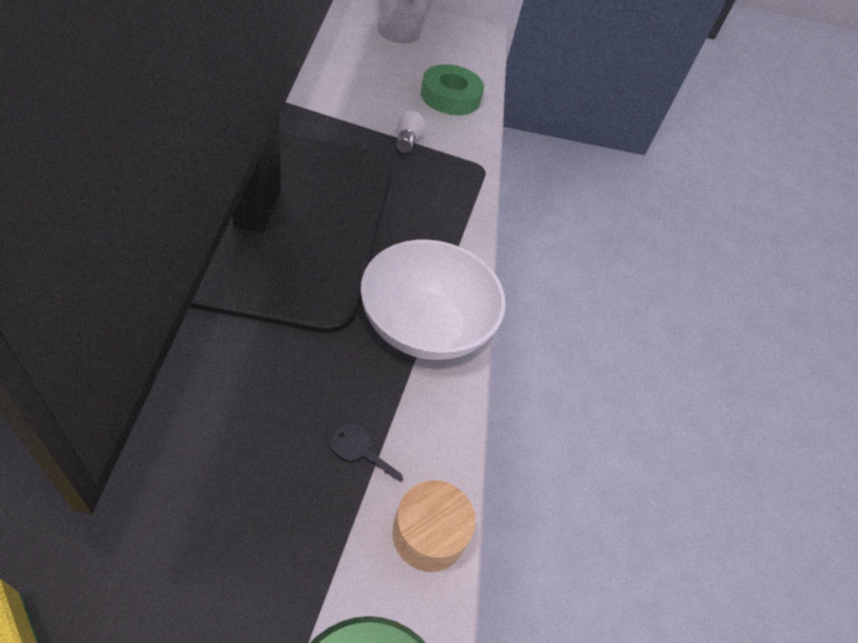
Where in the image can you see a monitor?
(153, 206)

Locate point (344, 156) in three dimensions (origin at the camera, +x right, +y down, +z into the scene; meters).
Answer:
(-0.080, -0.157, 0.601)

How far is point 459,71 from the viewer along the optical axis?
709 millimetres

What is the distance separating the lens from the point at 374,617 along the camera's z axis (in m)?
0.338

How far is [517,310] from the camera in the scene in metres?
1.423

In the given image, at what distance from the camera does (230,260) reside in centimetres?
50.0

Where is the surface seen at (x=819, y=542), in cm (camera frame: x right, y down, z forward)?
(73.6, 41.7, 118.9)

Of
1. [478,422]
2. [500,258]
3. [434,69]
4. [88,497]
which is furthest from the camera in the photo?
[500,258]

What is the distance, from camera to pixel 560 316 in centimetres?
143.3

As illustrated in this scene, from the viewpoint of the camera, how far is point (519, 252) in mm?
1538

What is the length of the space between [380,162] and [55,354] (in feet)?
1.409

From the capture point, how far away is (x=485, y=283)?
50.5cm

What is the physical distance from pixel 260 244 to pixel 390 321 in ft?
0.414

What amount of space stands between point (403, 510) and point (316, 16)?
39.5 centimetres

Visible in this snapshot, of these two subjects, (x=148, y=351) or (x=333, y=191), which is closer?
(x=148, y=351)

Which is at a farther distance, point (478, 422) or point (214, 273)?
point (214, 273)

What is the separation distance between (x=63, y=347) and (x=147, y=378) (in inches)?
3.37

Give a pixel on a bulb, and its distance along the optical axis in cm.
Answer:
[410, 130], 62.1 cm

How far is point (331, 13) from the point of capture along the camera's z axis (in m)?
0.779
